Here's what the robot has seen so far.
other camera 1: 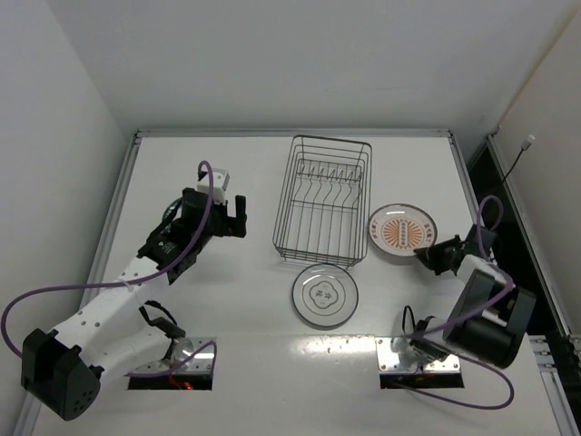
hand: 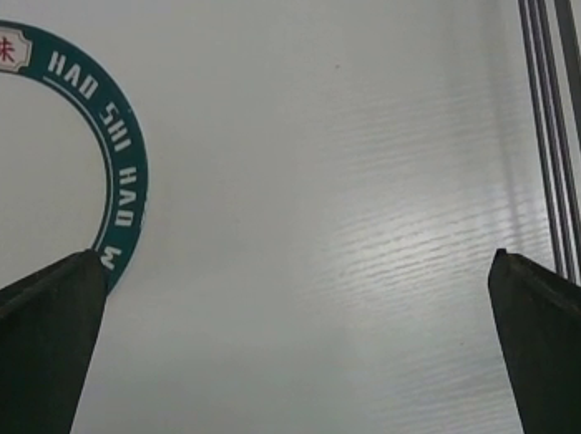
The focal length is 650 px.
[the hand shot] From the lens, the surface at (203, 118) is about 0.350 m away.
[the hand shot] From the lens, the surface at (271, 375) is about 0.328 m away.
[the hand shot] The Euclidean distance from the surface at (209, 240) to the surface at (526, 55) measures 0.203 m.
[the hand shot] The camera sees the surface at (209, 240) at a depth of 0.339 m.
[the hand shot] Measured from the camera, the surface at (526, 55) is 0.356 m away.
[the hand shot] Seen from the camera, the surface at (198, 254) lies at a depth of 0.338 m.
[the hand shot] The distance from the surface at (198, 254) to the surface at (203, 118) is 0.073 m.
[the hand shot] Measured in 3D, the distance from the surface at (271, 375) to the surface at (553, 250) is 0.160 m.
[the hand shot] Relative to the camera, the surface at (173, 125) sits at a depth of 0.349 m.
